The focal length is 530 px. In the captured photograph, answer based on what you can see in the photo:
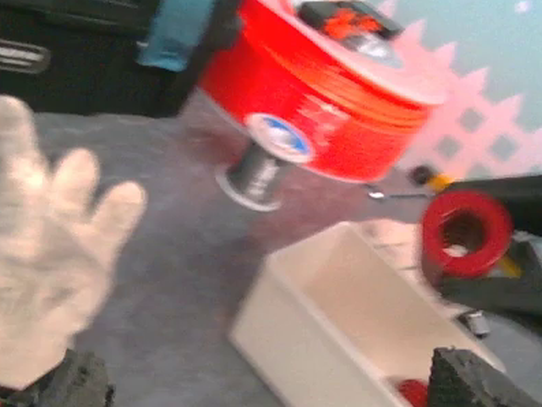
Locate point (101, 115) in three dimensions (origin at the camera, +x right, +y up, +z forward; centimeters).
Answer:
(-15.3, 7.9, 48.2)

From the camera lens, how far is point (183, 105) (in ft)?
1.717

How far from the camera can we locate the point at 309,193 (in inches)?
22.24

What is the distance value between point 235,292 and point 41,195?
148 mm

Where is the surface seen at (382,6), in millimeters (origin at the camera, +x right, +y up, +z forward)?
(170, 299, 813)

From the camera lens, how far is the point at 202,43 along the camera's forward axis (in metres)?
0.449

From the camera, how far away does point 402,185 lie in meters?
0.705

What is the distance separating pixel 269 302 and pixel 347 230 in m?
0.102

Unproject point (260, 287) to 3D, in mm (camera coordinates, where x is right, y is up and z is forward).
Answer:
(-7, -51, 323)

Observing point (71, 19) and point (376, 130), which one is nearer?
point (71, 19)

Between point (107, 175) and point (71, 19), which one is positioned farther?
point (107, 175)

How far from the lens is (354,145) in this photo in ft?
1.916

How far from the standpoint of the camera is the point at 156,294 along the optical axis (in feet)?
1.154

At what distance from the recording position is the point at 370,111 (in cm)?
55.7

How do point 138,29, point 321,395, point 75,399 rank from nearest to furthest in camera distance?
1. point 75,399
2. point 321,395
3. point 138,29

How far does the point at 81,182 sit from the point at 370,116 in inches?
12.22

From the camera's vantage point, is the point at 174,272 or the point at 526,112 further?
the point at 526,112

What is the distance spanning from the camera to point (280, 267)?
1.113ft

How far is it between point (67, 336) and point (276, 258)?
0.417 feet

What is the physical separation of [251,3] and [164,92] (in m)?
0.123

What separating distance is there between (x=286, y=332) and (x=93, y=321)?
0.373ft

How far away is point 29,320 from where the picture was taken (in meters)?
0.269

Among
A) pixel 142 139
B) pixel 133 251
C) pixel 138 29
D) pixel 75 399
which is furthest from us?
pixel 142 139
